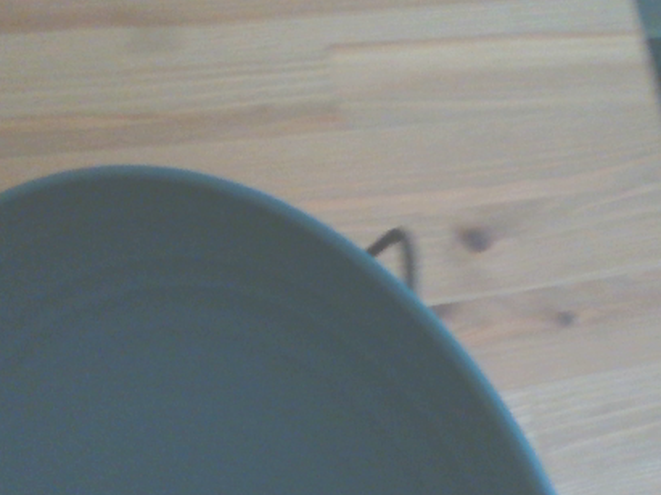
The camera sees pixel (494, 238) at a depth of 46.2 cm.
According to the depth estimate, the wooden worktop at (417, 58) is 49.1 cm from the camera.
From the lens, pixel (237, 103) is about 45.4 cm away.
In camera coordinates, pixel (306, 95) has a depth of 46.6 cm.
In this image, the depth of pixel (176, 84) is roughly 45.0 cm.
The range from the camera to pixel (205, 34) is 46.4 cm.
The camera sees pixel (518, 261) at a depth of 46.1 cm.
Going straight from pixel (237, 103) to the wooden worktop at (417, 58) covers 9.7 cm.
